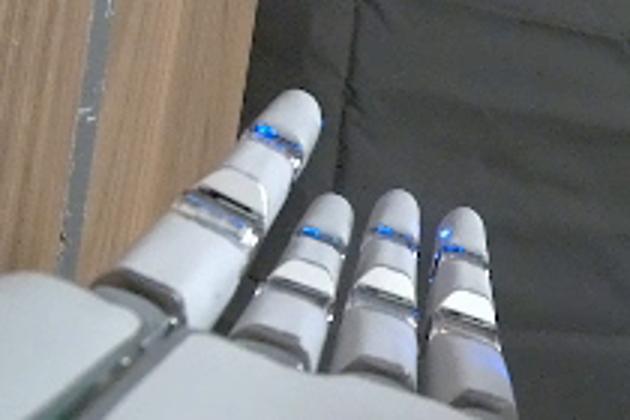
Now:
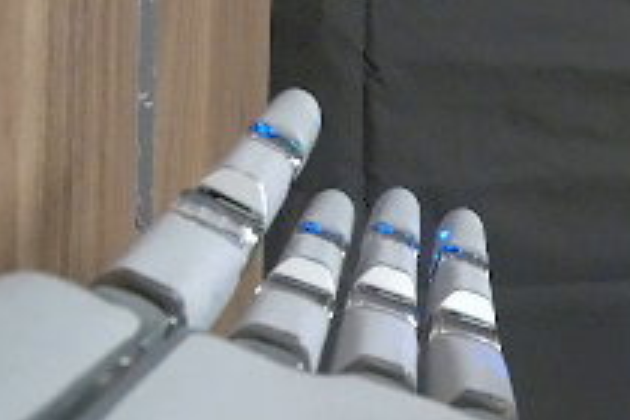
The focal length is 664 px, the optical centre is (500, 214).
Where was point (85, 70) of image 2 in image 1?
[16, 84]
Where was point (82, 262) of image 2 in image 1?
out of view
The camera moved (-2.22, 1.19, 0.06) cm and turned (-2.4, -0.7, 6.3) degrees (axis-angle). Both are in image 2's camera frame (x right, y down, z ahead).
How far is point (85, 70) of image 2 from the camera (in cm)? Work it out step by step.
Match in image 1: (16, 84)
Lens distortion: small, but non-square pixels can throw off triangulation
Depth by eye ≈ 20.4 cm
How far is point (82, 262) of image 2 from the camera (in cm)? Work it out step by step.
Match in image 1: out of view, so can't triangulate
Depth by eye ≈ 20.6 cm
